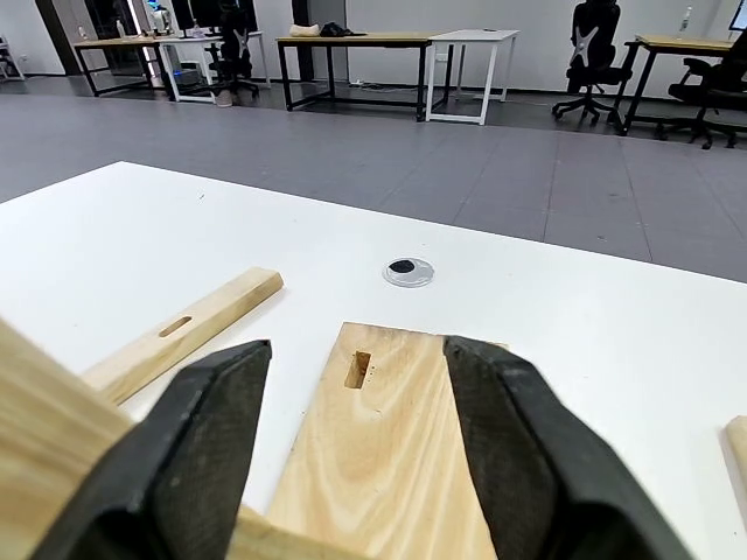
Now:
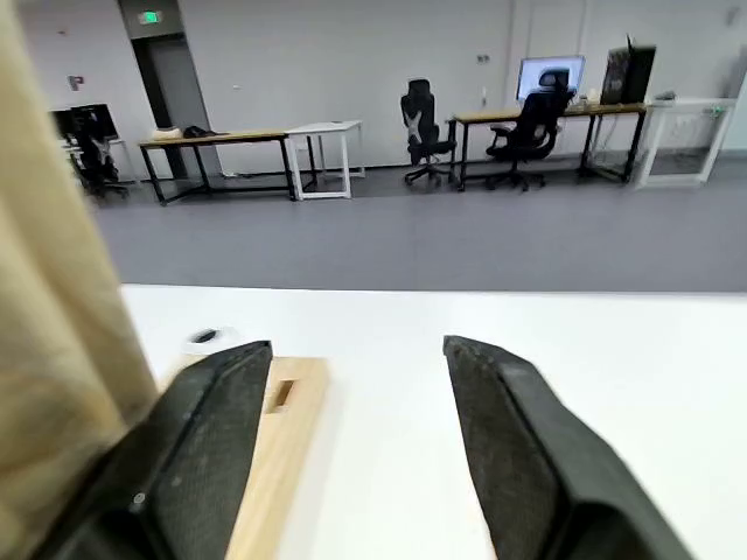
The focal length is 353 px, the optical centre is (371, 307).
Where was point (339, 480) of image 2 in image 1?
hidden
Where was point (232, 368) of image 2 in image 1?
on the gripper
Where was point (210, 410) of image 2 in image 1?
on the gripper
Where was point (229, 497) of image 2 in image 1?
on the gripper
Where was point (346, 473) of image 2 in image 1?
hidden
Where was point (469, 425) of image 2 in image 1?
on the gripper
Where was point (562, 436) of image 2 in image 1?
on the gripper
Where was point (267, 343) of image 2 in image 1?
on the gripper
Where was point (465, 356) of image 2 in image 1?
on the gripper
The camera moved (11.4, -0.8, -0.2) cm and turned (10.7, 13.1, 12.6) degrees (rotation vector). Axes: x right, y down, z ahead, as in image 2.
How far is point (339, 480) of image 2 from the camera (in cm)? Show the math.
In image 1: hidden, so can't triangulate
Depth by eye ≈ 24.3 cm
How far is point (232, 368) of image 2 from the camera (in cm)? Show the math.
In image 1: it moves with the camera, so can't triangulate
Depth by eye ≈ 7.7 cm
